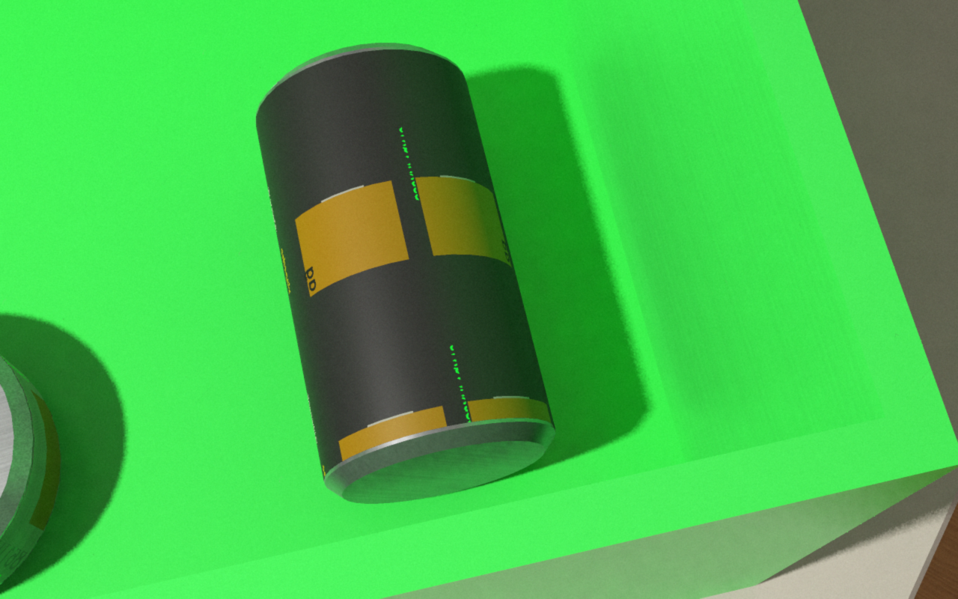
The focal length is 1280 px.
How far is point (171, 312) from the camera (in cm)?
40.6
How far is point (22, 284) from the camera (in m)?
0.409
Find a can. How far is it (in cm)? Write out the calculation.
Pixel: (400, 276)
Edges: (357, 45), (447, 492)
Apparent size = √((447 - 357)² + (492 - 45)²) = 456 px
Real size ≈ 13.2 cm
Depth = focal length · real size / apparent size = 1280 · 13.2 / 456 = 37.1 cm
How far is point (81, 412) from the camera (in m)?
0.395
